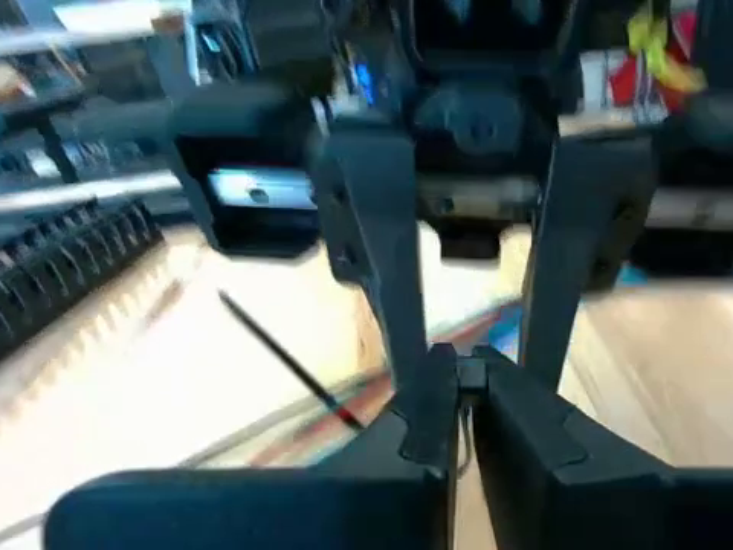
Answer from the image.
Length of the straight line joining the spot at column 43, row 28 and the spot at column 347, row 382 in mm?
=> 2257
Which one is more distant from the lens: the spot at column 478, row 376 or the spot at column 17, row 378?
=> spot at column 17, row 378
Depth of the spot at column 397, row 136 from the viewer in mm?
=> 142
Is the spot at column 43, row 28 more than 1300 mm from where the picture was taken?
=> yes
Which would the camera see as farther away: the spot at column 439, row 368 or the spot at column 347, row 382?
=> spot at column 347, row 382
Checking: how far is the spot at column 379, row 397 from my camera right now in mm?
=> 222
Length of the straight line joining the spot at column 478, row 376 and the spot at column 379, row 397 in mm?
=> 140
